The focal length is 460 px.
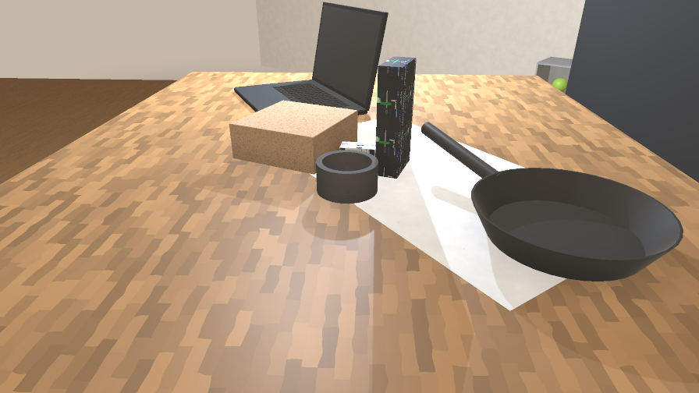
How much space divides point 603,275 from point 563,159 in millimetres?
385

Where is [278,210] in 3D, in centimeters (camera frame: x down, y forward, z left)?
(2.0, 65.5, 10.1)

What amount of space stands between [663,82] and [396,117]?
690mm

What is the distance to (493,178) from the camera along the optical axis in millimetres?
656

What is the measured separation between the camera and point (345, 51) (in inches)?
45.68

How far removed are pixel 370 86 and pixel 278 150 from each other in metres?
0.369

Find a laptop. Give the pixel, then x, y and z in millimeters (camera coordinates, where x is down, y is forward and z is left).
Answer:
(334, 64), at (-353, 1221, 41)

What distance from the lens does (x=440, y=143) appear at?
0.743m

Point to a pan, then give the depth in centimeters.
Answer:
(566,218), 62.6 centimeters

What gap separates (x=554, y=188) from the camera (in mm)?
672

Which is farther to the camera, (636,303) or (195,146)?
(195,146)

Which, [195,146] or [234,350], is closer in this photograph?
[234,350]

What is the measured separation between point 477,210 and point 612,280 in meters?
0.162

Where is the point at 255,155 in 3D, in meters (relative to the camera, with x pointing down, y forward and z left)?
(-0.072, 0.804, 0.165)

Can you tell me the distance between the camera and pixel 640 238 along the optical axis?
1.893ft

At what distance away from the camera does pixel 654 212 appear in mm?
579

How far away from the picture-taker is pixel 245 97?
1.165 meters

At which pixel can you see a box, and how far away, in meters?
[292,134], 0.752 meters

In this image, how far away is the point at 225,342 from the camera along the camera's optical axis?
42.5 cm

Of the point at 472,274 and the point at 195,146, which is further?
the point at 195,146
